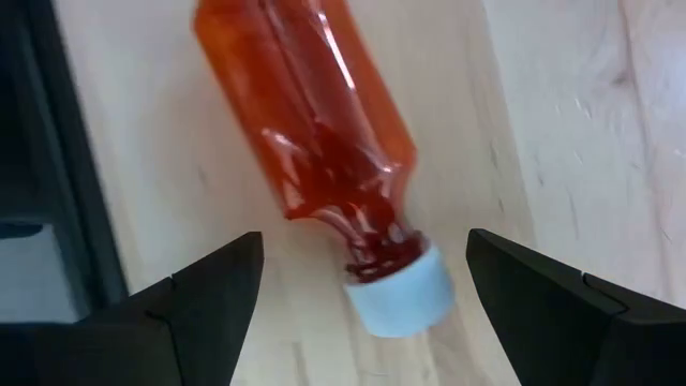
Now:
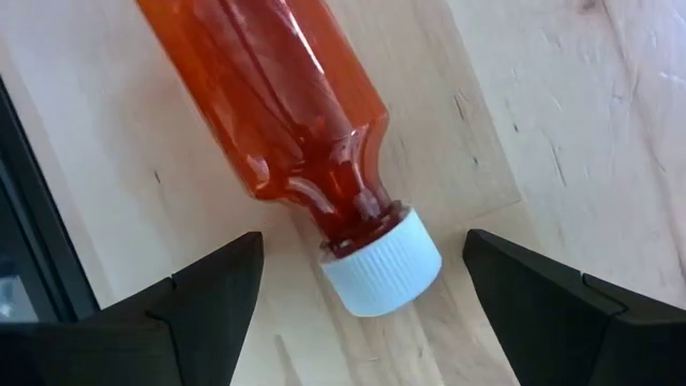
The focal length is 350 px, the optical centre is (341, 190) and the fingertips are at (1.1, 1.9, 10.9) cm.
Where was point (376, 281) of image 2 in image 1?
[395, 307]
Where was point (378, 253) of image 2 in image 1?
[399, 284]
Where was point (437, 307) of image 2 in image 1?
[448, 334]
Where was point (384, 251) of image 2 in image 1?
[404, 282]
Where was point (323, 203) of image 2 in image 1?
[350, 230]
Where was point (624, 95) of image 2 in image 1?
[640, 165]
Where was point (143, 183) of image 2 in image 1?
[185, 183]
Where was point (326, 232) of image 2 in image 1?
[352, 256]
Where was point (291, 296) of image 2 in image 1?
[313, 307]
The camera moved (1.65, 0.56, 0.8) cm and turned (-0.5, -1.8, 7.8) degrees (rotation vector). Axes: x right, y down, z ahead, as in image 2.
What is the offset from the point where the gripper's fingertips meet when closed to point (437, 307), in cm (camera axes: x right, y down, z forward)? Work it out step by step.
Same point in image 1: (448, 334)
Lens distortion: small
Corrected for the turn = (448, 334) rotated by (0.5, 1.8, -7.8) degrees = (478, 315)
Shift in x = 478 - 437 = 41 px
Pixels from centre = 478 - 341 = 137 px
Depth = (focal length * move right - pixels from centre * move ahead) / shift = (350 * 1.65 - 137 * 0.8) / 41 = (577.5 - 109.6) / 41 = 467.9 / 41 = 11.4 cm
Right of the camera = (x - centre x) * depth / focal length = (437 - 341) * 11.4 / 350 = 3.1 cm
Down from the camera = (y - centre y) * depth / focal length = (307 - 190) * 11.4 / 350 = 3.8 cm
From the fingertips = (right, down, depth) - fingertips = (3.1, 3.8, 11.4) - (1.1, 1.9, 10.9) = (2.0, 1.9, 0.5) cm
Would closing now pinch that exact spot? no
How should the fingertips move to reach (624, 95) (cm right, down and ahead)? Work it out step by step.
Same point in image 1: (640, 165)
Lens distortion: small
Corrected for the turn = (640, 165) rotated by (0.5, 1.8, -7.8) degrees = (653, 119)
Shift in x = 653 - 624 = 29 px
Pixels from centre = 653 - 341 = 312 px
Depth = (focal length * move right - pixels from centre * move ahead) / shift = (350 * 1.65 - 312 * 0.8) / 29 = (577.5 - 249.6) / 29 = 327.9 / 29 = 11.3 cm
Right of the camera ≈ 9.3 cm
Down from the camera ≈ -3.1 cm
From the fingertips = (right, down, depth) - fingertips = (9.3, -3.1, 11.3) - (1.1, 1.9, 10.9) = (8.2, -5.0, 0.4) cm
Would closing now pinch that exact spot? no
